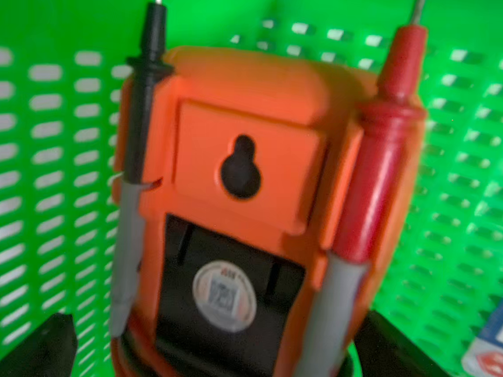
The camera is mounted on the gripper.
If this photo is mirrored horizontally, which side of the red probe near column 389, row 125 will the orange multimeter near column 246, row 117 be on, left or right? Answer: Right
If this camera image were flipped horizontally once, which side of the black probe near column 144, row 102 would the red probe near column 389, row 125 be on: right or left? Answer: Left
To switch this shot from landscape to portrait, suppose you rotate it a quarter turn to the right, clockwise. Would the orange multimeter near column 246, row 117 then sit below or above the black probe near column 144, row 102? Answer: Below
